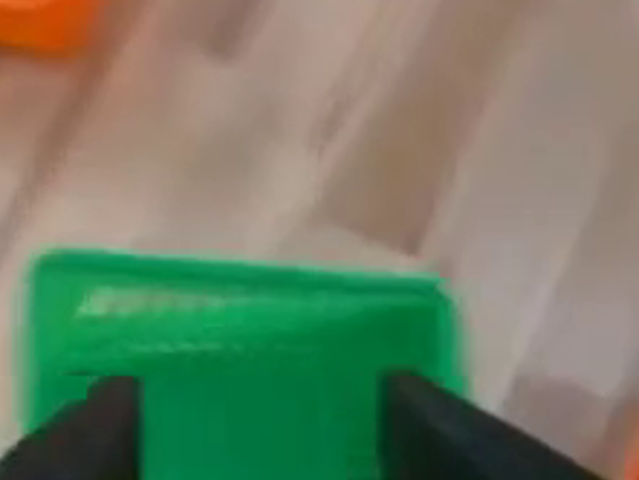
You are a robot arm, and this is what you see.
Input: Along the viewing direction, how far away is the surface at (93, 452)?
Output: 0.079 meters
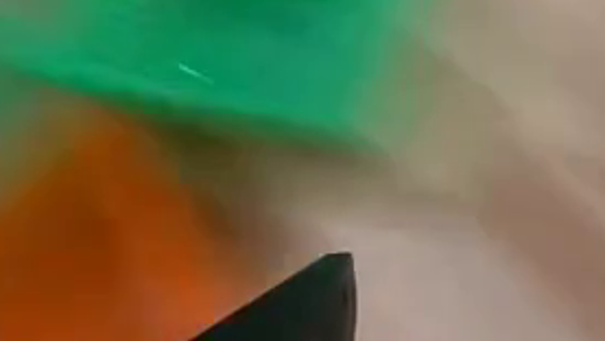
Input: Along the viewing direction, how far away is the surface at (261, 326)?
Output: 0.080 meters
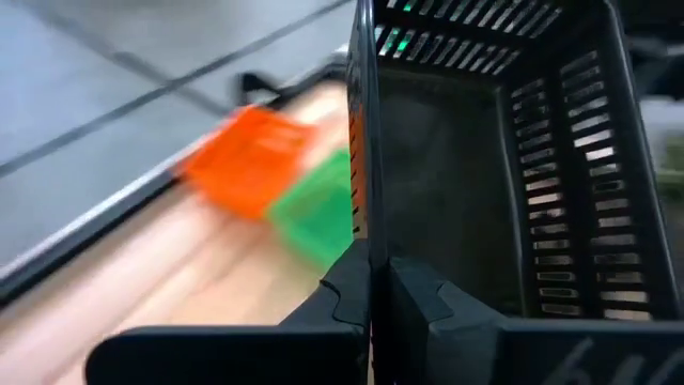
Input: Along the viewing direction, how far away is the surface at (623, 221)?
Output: 0.155 meters
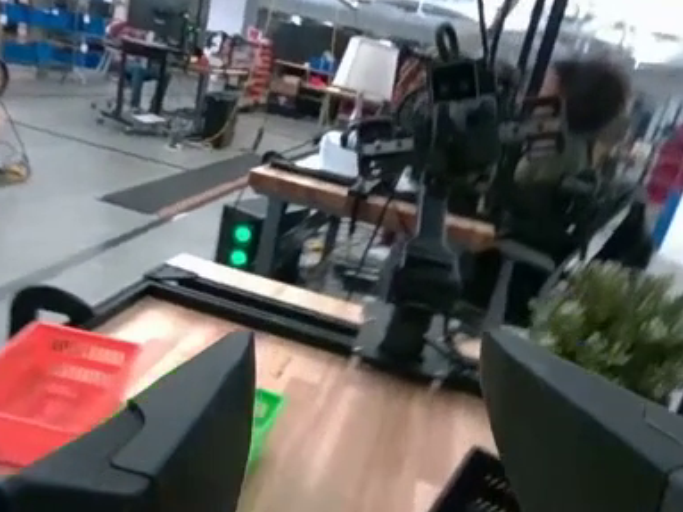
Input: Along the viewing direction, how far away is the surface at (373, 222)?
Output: 1.782 meters
